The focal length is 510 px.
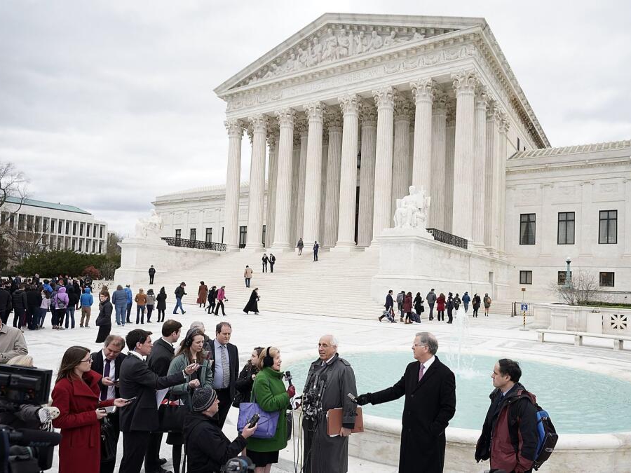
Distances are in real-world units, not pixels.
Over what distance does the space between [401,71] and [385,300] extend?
1750 cm

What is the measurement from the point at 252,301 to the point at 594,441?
18.8 m

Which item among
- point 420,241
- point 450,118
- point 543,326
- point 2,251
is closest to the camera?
point 543,326

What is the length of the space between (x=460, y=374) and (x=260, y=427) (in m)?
7.10

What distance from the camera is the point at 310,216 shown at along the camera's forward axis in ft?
125

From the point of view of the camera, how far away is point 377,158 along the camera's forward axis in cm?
3481

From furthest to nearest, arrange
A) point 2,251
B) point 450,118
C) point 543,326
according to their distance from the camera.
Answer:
point 2,251 → point 450,118 → point 543,326

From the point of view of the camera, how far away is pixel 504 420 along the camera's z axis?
4.06 metres

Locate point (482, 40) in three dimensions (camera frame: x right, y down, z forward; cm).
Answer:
(1070, -1257, 3195)

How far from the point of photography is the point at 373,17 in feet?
115

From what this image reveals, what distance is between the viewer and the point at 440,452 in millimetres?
4391

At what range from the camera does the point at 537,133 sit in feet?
167

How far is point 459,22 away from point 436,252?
15.5 m

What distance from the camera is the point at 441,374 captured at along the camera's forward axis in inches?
172

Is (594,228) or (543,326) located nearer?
(543,326)

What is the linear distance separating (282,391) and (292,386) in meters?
0.15

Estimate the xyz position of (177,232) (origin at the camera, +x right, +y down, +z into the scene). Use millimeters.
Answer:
(-17069, -525, 63648)

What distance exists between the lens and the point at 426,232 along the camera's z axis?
1040 inches

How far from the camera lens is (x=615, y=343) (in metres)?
15.2

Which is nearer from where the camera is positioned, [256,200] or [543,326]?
[543,326]

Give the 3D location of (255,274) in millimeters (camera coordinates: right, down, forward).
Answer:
(-3918, 2488, 33553)

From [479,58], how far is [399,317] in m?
19.4

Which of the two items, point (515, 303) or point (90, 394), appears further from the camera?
point (515, 303)
